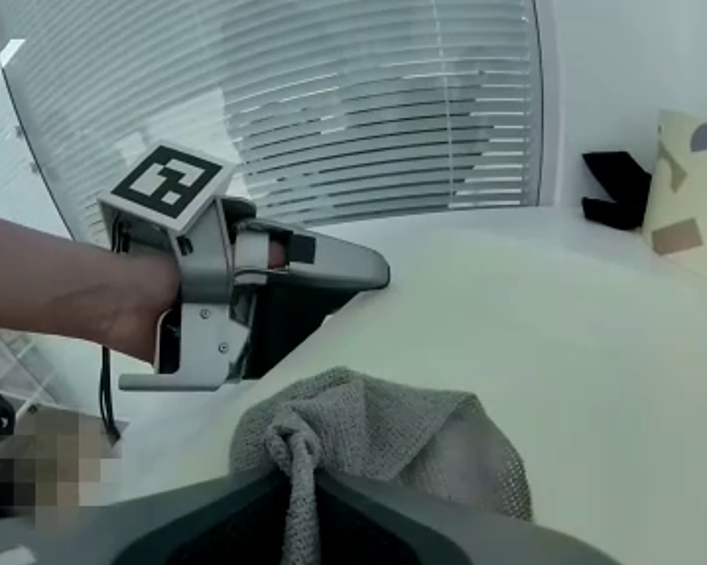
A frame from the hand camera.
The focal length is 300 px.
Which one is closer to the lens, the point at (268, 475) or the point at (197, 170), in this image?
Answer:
Should be the point at (268, 475).
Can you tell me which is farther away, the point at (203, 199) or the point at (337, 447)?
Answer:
The more distant is the point at (203, 199).
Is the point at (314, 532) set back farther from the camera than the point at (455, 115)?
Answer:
No.
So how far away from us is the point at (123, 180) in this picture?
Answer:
Depth: 15.5 cm.
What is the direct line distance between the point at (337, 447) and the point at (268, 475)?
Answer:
That's roughly 2.9 cm.
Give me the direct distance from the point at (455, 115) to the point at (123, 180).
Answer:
I'd say 51.1 cm.
